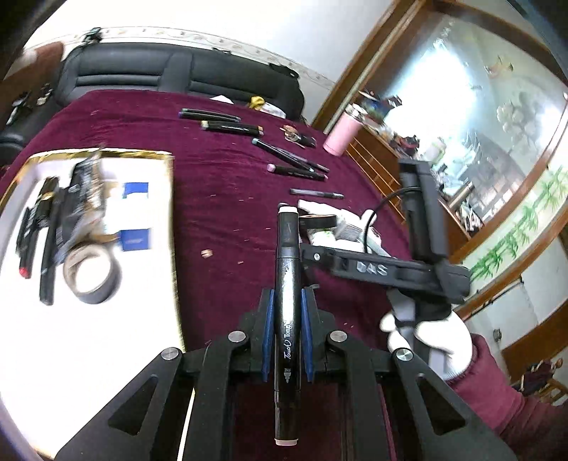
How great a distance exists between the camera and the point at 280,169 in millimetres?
389

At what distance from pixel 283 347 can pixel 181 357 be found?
0.05 metres

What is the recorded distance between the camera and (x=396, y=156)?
962 millimetres

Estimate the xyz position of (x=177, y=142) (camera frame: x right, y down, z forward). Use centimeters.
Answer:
(-18.6, -16.9, 31.8)

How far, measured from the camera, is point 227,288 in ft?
0.67

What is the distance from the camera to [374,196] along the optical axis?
55.6 cm

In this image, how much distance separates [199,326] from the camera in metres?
0.17

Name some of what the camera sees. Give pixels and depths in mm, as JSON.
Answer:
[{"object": "maroon table cloth", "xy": [220, 199], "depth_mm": 281}, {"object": "gold-rimmed tray", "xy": [167, 198], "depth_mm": 195}, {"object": "black art marker", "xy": [287, 284], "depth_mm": 115}]

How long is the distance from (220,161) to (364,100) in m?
1.19

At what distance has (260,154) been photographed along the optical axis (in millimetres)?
412

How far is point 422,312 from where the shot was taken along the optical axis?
0.15 meters

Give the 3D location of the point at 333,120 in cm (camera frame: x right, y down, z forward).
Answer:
(38.0, -92.9, 147.3)

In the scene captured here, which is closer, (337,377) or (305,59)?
(337,377)

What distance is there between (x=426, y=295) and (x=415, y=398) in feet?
0.39

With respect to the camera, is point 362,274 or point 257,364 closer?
point 257,364

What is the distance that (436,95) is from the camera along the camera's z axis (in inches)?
34.55

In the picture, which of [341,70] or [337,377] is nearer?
[337,377]

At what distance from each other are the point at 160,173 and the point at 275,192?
0.615 ft
